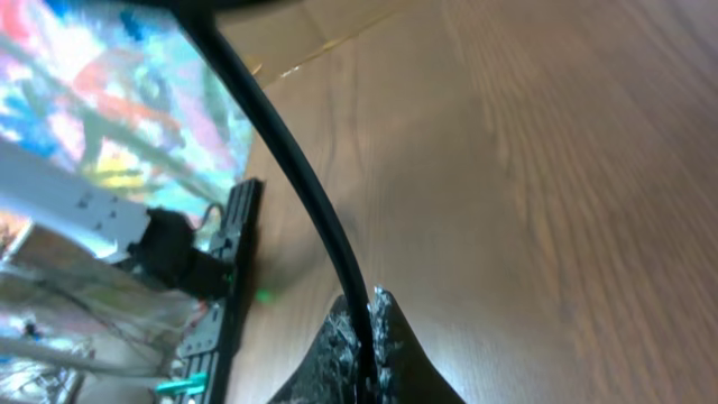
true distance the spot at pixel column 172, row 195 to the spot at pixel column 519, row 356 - 1.211 metres.
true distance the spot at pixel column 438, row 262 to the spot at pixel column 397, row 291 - 0.054 metres.
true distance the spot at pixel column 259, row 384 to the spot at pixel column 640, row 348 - 0.375 metres.
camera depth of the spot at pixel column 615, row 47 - 0.427 metres.
